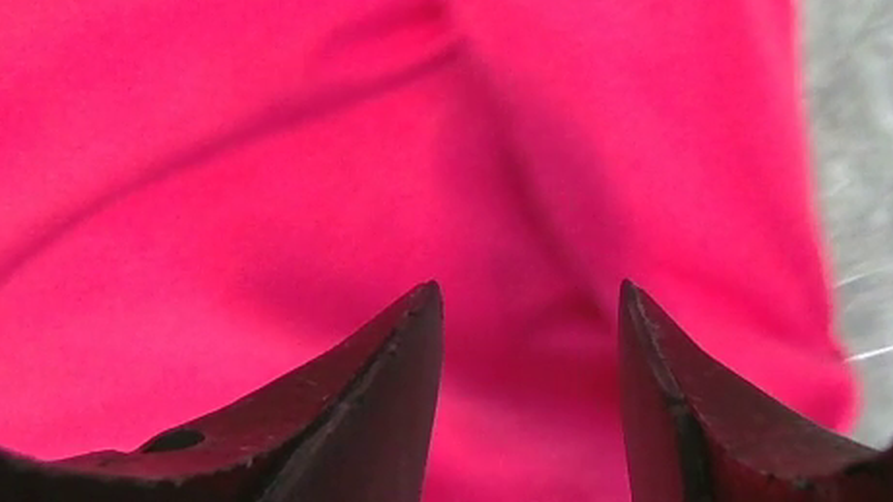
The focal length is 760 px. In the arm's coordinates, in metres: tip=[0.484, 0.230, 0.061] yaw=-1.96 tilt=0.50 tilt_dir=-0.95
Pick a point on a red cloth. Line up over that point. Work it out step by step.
Red cloth: pixel (225, 113)
Spot straight below the gripper: (489, 220)
Error right in the picture ≈ -0.053 m
Error up in the picture ≈ 0.031 m
Picture right, in the arm's axes = (cos(yaw), sin(yaw)) = (cos(-1.96), sin(-1.96)) = (-0.379, -0.925)
Picture up, in the arm's axes = (-sin(yaw), cos(yaw)) = (0.925, -0.379)
Move = error right × picture right + error up × picture up = -0.053 × (-0.379, -0.925) + 0.031 × (0.925, -0.379) = (0.049, 0.037) m
Target = tip + move = (0.484, 0.230) + (0.049, 0.037) = (0.533, 0.267) m
Distance to move = √(0.049² + 0.037²) = 0.061 m
Lined up to begin with (within 0.02 m)? 0.061 ≥ 0.02, so no
